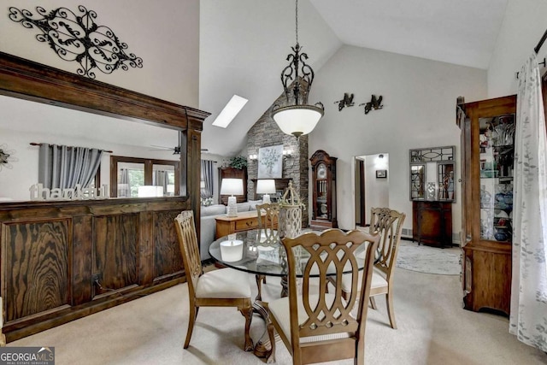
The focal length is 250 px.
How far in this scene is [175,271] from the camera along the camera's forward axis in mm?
3100

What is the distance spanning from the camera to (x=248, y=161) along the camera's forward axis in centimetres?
812

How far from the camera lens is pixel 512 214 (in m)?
2.23

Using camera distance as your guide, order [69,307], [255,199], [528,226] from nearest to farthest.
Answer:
[528,226], [69,307], [255,199]

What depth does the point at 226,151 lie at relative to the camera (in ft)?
27.6

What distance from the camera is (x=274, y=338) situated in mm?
1769

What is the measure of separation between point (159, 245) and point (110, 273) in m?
0.54

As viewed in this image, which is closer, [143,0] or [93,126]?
[143,0]

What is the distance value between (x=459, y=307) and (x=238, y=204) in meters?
3.59

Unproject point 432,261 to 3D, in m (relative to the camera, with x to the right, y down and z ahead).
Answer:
(2.53, 1.25, 3.97)

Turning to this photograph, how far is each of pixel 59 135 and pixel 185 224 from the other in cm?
490

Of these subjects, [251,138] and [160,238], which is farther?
[251,138]

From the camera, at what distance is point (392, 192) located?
568 cm

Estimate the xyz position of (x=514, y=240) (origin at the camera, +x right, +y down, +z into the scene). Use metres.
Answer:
(1.95, 0.47, 2.01)

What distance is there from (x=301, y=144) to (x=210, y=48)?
131 inches

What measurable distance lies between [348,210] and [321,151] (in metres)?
1.68

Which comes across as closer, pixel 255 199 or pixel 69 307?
pixel 69 307

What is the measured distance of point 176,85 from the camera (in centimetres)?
309

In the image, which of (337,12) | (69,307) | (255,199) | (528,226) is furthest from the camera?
(255,199)

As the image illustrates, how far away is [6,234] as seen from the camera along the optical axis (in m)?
1.95

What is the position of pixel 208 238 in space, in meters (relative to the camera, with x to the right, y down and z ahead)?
(-1.02, 0.89, 3.92)

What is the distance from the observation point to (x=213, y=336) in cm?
203

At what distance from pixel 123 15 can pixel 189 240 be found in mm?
2427
